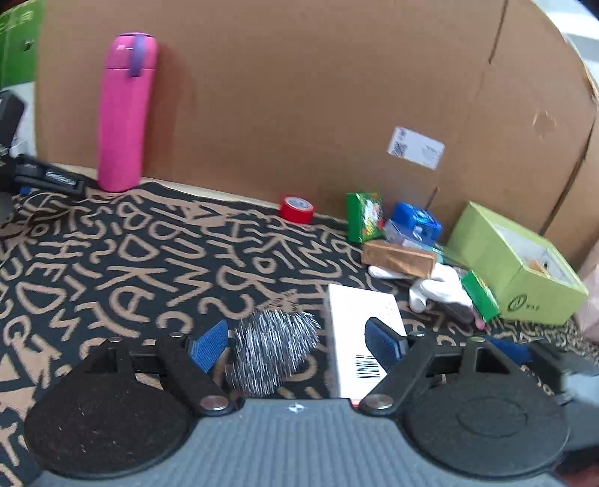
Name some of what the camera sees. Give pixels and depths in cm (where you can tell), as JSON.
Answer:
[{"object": "bench", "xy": [112, 262], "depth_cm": 20.9}, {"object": "scourer", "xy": [273, 352]}]

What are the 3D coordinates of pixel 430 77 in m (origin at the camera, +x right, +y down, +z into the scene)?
(0.171, -0.223, 0.269)

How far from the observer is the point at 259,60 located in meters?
0.265

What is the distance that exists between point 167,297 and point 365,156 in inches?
11.35

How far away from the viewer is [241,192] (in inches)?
14.60

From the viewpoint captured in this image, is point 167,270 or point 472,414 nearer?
point 472,414

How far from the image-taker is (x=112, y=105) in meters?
0.231

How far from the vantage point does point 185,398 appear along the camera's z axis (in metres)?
0.062

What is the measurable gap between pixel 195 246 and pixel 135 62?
21.0 centimetres

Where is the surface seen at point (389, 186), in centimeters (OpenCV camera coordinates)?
(13.4, -9.4, 36.8)

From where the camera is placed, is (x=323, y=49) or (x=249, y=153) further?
(x=249, y=153)

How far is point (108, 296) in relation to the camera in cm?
18.2

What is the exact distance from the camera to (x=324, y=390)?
17.8 centimetres

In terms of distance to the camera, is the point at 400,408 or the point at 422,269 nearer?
the point at 400,408

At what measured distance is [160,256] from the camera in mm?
234

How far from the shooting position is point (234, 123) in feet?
1.024

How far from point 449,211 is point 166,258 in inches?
15.89

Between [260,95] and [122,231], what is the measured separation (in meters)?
0.219
